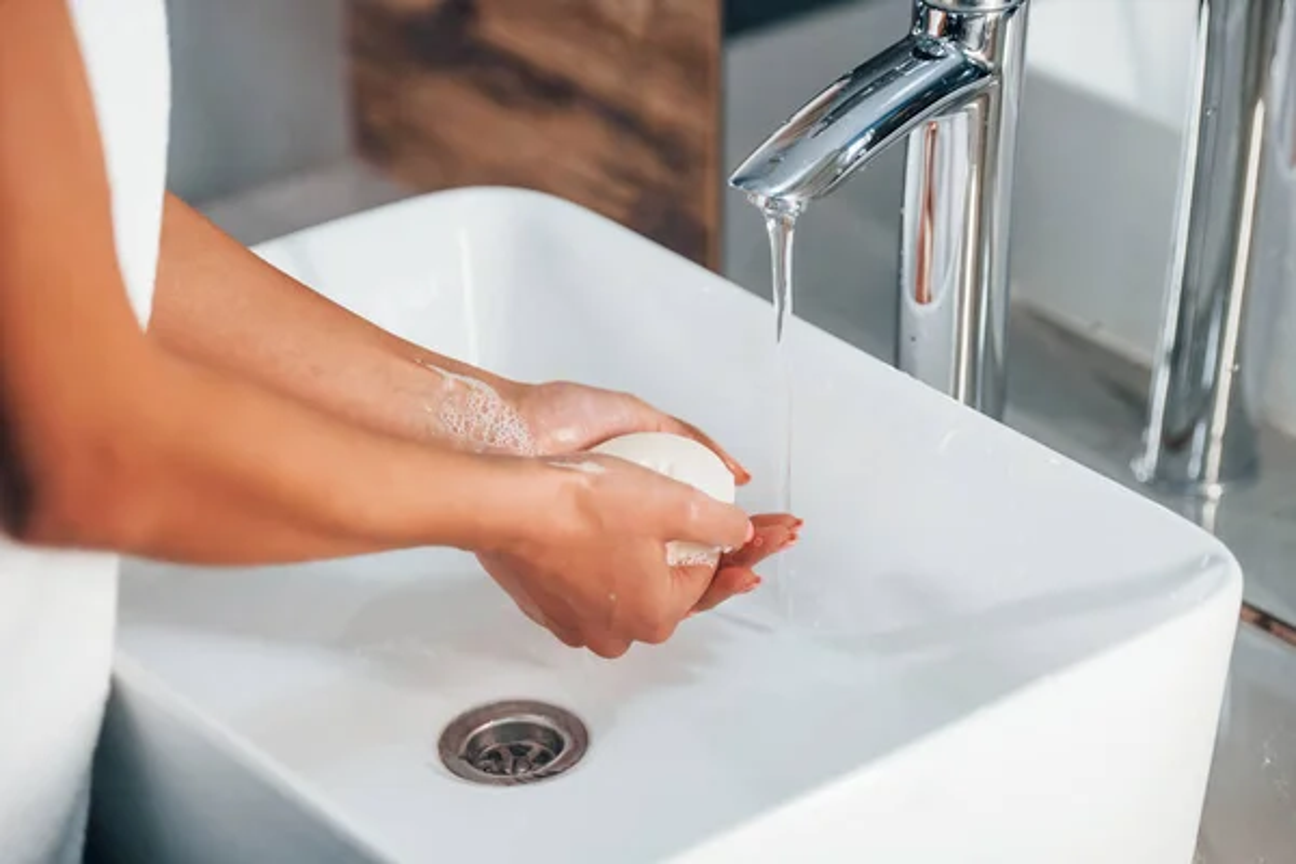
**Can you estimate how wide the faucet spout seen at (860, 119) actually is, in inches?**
1.3 inches.

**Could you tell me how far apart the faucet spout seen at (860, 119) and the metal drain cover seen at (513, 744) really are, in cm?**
32.2 centimetres.

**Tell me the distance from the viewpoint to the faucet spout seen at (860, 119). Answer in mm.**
1262 millimetres.

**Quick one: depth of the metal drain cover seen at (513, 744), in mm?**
1376 millimetres.

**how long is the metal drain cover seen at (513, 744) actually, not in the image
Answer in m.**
0.067 metres.

